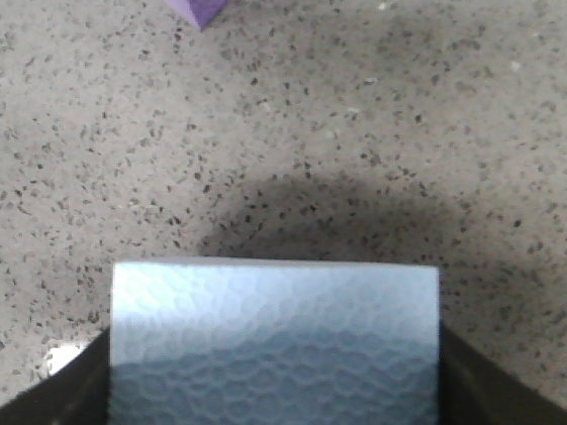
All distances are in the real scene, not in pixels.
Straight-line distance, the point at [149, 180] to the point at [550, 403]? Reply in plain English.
The point at [149, 180] and the point at [550, 403] are 5 in apart.
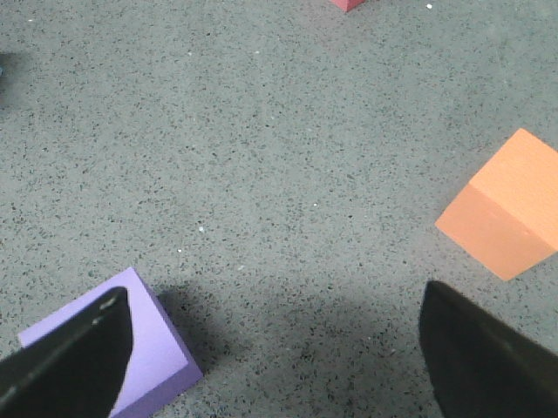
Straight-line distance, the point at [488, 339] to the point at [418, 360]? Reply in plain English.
The point at [488, 339] and the point at [418, 360] are 8 in apart.
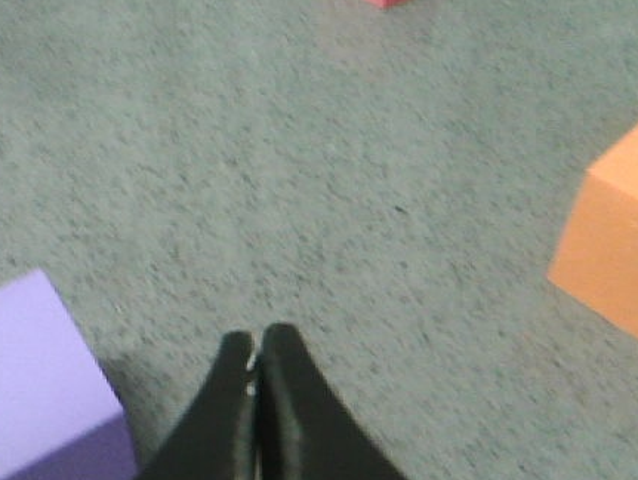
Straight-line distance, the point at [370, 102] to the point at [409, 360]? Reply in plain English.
The point at [370, 102] and the point at [409, 360] are 6 in apart.
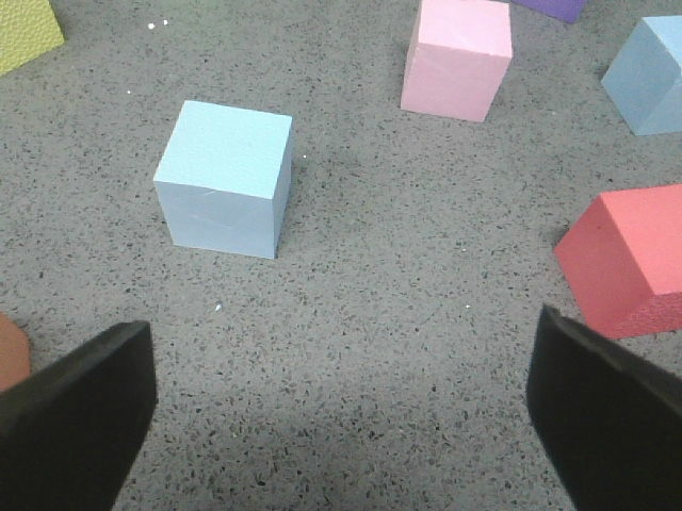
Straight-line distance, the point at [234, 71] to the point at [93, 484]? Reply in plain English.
The point at [234, 71] and the point at [93, 484] are 14 in apart.
